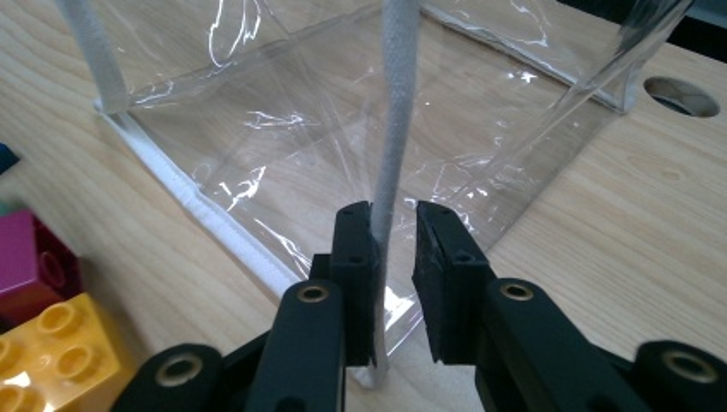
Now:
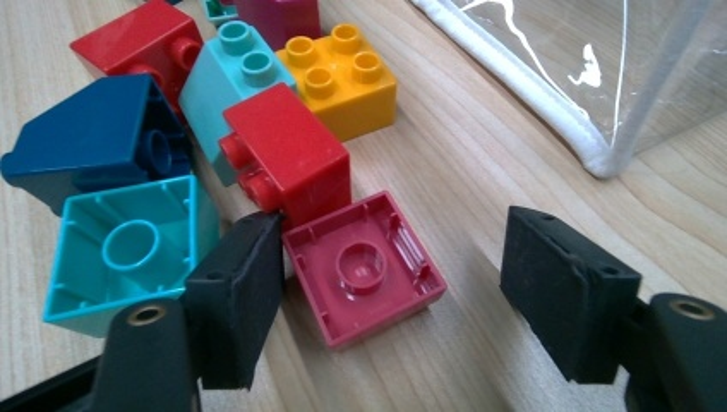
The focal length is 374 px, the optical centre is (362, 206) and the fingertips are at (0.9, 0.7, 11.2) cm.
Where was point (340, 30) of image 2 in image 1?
[50, 314]
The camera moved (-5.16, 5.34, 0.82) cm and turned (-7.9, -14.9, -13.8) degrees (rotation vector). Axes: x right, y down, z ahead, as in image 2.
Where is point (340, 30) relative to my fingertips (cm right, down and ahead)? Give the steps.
Same point in image 1: (50, 314)
Lens distortion: small
Without the rotation = (50, 314) rotated by (7.9, 14.9, 13.8) degrees = (183, 195)
Disparity in y = 195 - 30 = 165 px
Pixels from centre = 195 - 206 = -11 px
Depth = (focal length · move down - pixels from centre · move ahead) / disparity = (374 · 5.34 - (-11) · 0.82) / 165 = (1997.16 - (-9.02)) / 165 = 2006.18 / 165 = 12.2 cm
Right of the camera = (x - centre x) · depth / focal length = (340 - 362) · 12.2 / 374 = -0.7 cm
Down from the camera = (y - centre y) · depth / focal length = (30 - 206) · 12.2 / 374 = -5.7 cm
From the fingertips = (right, down, depth) - fingertips = (-0.7, -5.7, 12.2) - (0.9, 0.7, 11.2) = (-1.6, -6.4, 1.0) cm
If I closed now, would that point be between the fingertips? no
